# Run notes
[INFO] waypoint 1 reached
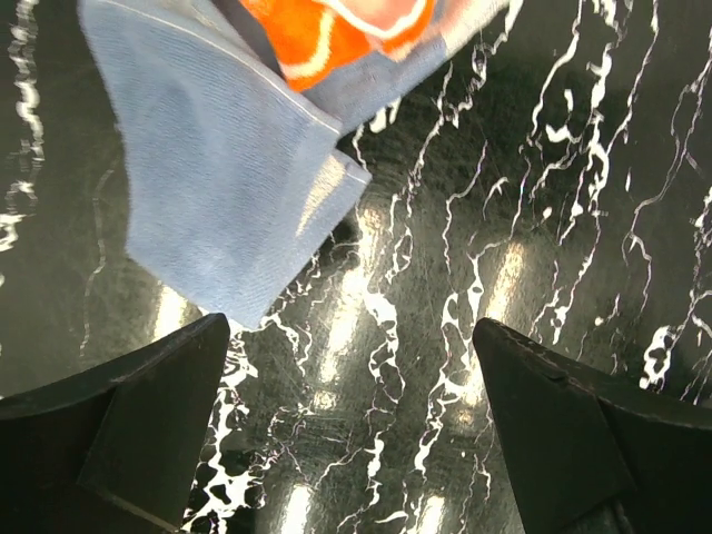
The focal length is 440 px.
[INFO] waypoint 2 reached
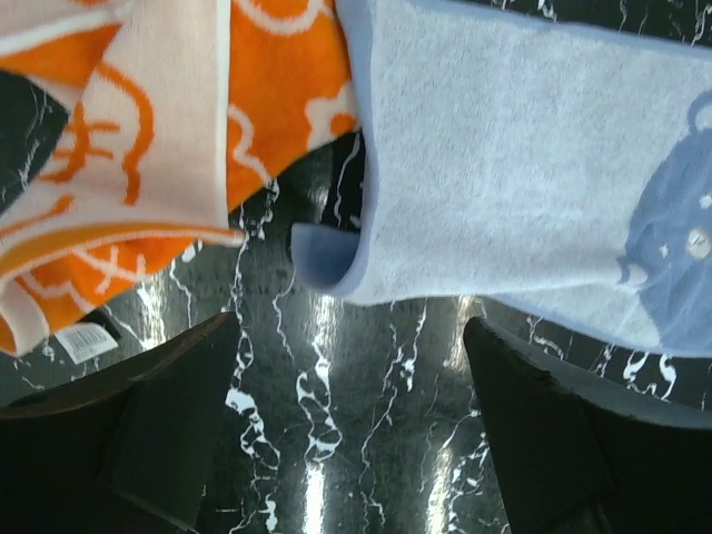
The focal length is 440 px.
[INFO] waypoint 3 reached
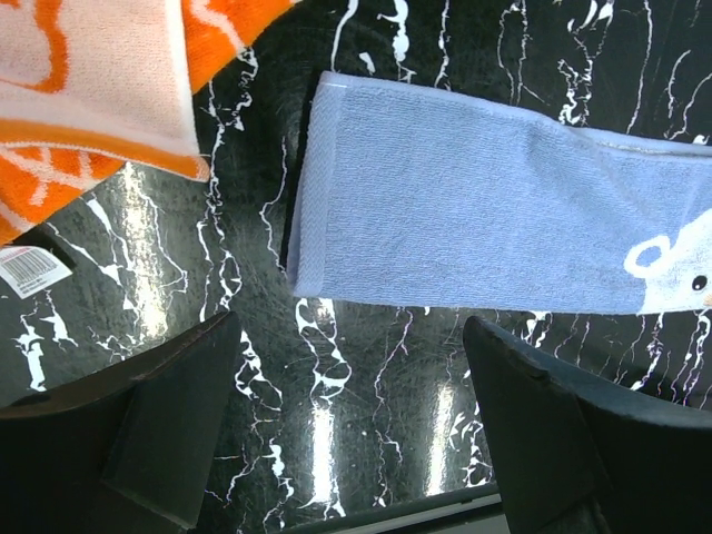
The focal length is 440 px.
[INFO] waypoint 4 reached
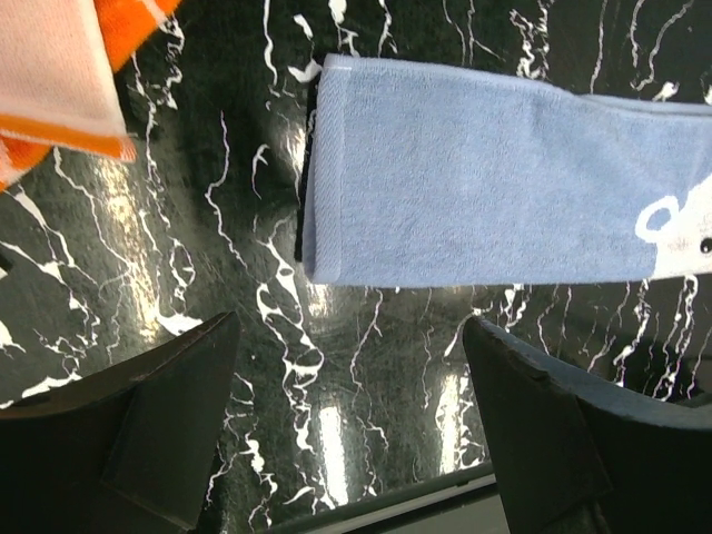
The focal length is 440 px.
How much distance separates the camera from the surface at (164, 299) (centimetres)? 23.4 cm
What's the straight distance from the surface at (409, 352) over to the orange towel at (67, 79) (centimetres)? 23.9 cm
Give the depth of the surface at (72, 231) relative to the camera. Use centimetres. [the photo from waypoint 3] 21.3 cm
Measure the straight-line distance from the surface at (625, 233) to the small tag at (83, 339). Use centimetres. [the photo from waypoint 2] 39.8 cm
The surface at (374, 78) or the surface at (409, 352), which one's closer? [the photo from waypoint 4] The surface at (374, 78)
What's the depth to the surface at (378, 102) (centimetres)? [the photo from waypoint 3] 22.1 cm
